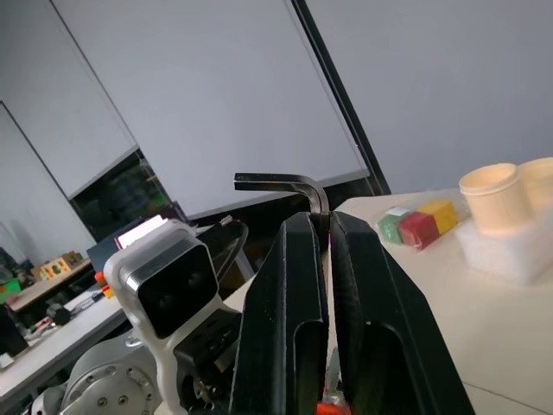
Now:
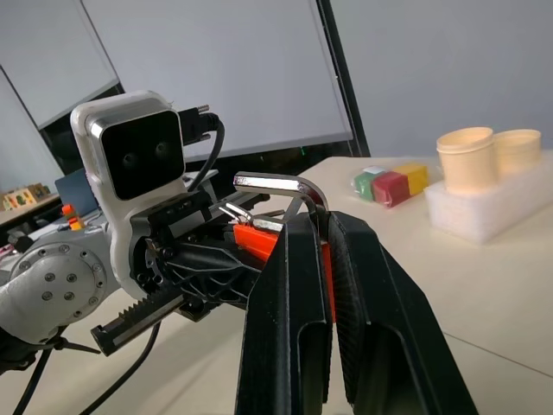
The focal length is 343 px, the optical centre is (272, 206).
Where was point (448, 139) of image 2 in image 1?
[470, 180]
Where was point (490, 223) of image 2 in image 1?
[531, 262]
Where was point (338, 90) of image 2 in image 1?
[348, 131]
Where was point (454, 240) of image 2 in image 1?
[495, 283]
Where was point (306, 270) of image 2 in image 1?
on the gripper
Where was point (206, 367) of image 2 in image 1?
out of view
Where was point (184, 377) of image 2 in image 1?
out of view
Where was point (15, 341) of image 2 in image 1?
out of view
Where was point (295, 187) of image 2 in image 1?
moved
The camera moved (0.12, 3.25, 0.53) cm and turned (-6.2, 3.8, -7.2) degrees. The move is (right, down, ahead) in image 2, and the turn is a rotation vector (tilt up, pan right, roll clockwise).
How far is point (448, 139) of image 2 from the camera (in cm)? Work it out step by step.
Same point in image 1: (470, 180)
Lens distortion: small
With the camera's turn undone = (470, 180) rotated by (6.2, -3.8, 7.2) degrees = (446, 167)
Parallax in y = 167 - 139 = 28 px
Pixels from centre = 167 - 206 = -39 px
Depth = (focal length * move down - pixels from centre * move ahead) / parallax = (343 * 3.25 - (-39) * 0.53) / 28 = (1114.75 - (-20.67)) / 28 = 1135.42 / 28 = 40.6 cm
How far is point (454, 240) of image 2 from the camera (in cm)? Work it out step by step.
Same point in image 1: (495, 283)
Lens distortion: small
With the camera's turn undone = (495, 283) rotated by (6.2, -3.8, 7.2) degrees = (451, 267)
Parallax in y = 267 - 240 = 27 px
Pixels from centre = 267 - 206 = 61 px
Depth = (focal length * move down - pixels from centre * move ahead) / parallax = (343 * 3.25 - 61 * 0.53) / 27 = (1114.75 - 32.33) / 27 = 1082.42 / 27 = 40.1 cm
